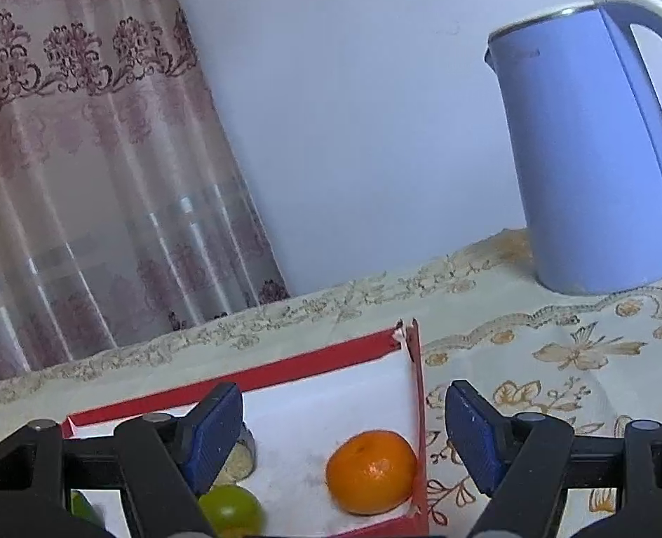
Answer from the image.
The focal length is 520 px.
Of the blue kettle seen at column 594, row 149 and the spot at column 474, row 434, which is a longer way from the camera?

The blue kettle seen at column 594, row 149.

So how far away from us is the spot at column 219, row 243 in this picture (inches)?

Around 54.7 inches.

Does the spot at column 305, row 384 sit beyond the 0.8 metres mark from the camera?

No.

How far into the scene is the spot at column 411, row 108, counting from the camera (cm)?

Around 107.3 centimetres.

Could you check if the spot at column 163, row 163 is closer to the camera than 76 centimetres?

No.

